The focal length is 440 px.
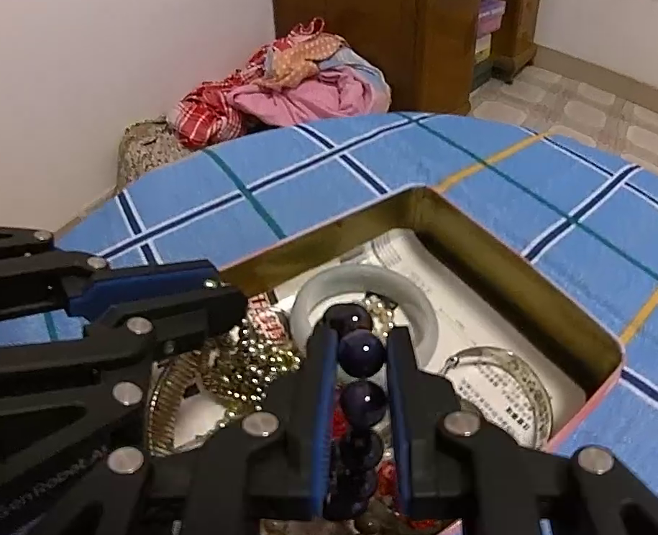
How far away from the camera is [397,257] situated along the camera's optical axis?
257mm

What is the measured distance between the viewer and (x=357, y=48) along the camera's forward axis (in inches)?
45.85

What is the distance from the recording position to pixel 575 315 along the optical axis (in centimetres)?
17.5

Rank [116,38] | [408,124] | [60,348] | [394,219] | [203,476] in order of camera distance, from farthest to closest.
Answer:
[116,38] → [408,124] → [394,219] → [60,348] → [203,476]

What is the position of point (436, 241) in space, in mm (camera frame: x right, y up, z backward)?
(62, 15, -251)

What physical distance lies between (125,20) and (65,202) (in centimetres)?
51.4

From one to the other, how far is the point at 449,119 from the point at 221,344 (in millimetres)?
265

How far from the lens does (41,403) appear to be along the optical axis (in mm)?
79

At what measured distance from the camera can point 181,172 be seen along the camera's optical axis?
0.317 meters

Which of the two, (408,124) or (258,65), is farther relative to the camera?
(258,65)

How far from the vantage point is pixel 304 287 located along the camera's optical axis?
0.731 feet

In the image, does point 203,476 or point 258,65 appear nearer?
point 203,476

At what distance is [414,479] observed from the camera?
0.070 m

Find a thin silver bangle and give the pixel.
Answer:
(513, 371)

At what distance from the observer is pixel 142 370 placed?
0.345ft

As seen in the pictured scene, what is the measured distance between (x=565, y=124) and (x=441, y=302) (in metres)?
1.630

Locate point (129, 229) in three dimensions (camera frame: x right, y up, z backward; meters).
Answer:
(-0.135, 0.023, -0.277)

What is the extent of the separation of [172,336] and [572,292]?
21.2 centimetres
